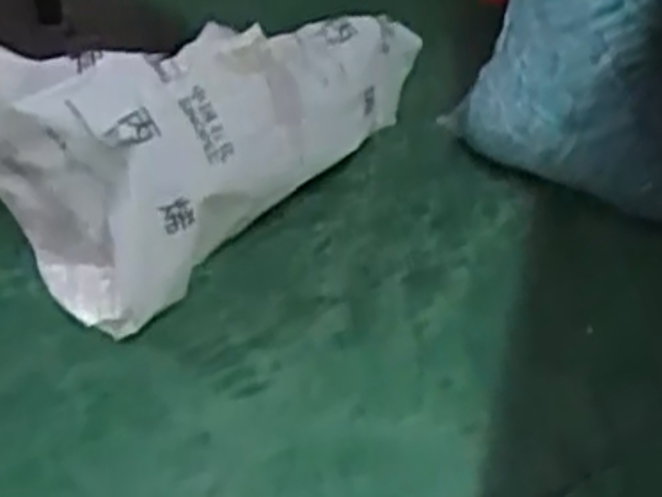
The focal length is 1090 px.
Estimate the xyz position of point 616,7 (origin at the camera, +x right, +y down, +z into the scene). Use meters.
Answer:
(0.349, -0.294, 1.317)

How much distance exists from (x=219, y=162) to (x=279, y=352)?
25.0 centimetres

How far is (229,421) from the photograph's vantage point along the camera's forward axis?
1291 millimetres

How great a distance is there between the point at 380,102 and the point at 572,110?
29.2 cm

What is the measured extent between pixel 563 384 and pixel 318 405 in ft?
1.010

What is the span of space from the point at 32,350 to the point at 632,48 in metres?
0.839

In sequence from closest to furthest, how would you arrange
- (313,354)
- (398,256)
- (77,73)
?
(77,73) → (313,354) → (398,256)

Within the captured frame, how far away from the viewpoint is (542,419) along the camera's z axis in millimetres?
1280

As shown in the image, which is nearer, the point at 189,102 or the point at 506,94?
the point at 189,102

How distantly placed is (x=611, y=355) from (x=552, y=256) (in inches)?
6.33

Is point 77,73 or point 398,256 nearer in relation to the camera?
point 77,73

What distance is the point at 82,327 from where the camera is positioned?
1363 millimetres

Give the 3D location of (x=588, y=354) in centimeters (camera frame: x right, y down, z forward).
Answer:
(35.2, 14.4, 147.1)

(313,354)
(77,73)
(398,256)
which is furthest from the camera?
(398,256)

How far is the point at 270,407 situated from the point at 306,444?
8.9 cm

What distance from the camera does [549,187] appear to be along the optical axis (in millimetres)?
1526

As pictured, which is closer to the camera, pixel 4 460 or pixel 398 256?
pixel 4 460

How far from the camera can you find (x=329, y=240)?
4.934 ft

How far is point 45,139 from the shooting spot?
1233 millimetres

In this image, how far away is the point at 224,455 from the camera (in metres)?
1.268

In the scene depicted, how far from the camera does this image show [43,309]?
138.1 cm

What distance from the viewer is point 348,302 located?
1.366m

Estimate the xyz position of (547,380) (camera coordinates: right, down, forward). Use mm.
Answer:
(270, 165, 1343)
